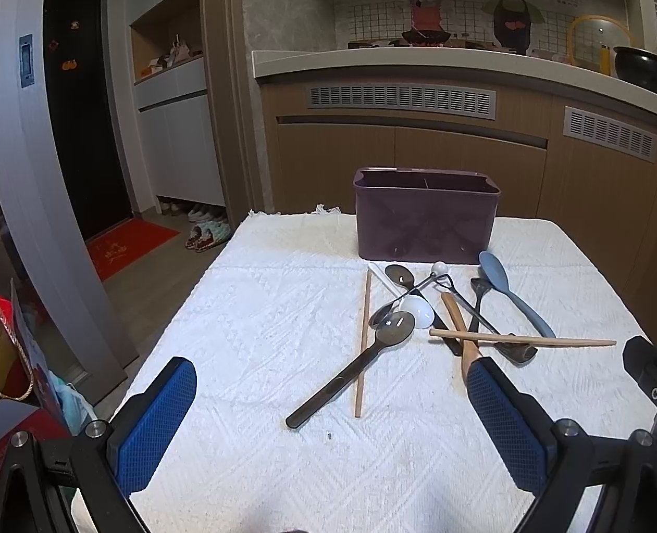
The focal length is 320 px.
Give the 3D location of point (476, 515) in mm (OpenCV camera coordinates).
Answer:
(101, 171, 152)

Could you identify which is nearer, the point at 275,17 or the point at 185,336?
the point at 185,336

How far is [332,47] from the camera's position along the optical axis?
131.3cm

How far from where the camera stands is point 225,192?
1211mm

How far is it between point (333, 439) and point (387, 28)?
1580 mm

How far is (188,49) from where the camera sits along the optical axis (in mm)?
1548

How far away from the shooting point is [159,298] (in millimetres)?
1256

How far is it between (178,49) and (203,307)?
2.038 metres

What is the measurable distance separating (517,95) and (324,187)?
711 millimetres

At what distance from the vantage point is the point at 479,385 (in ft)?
0.310

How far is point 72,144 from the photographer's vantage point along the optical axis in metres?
1.514

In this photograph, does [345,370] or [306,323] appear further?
[306,323]

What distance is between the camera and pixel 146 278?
1.393 m

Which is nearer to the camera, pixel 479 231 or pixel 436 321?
pixel 436 321

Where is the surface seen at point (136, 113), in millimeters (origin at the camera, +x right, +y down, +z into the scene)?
(-1326, -1054, 1747)

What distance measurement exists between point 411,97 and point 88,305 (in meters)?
1.097

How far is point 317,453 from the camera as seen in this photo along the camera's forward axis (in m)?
0.212

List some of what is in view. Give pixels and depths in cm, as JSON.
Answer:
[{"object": "white cloth-covered table", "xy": [282, 308], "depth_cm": 36.3}, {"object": "long dark metal spoon", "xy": [360, 365], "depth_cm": 27.6}, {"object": "white spoon", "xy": [417, 311], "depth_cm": 33.3}, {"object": "purple utensil holder", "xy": [425, 217], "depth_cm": 38.6}, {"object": "red mat", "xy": [125, 245], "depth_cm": 171.4}, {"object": "blue spoon", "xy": [494, 269], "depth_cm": 37.5}]
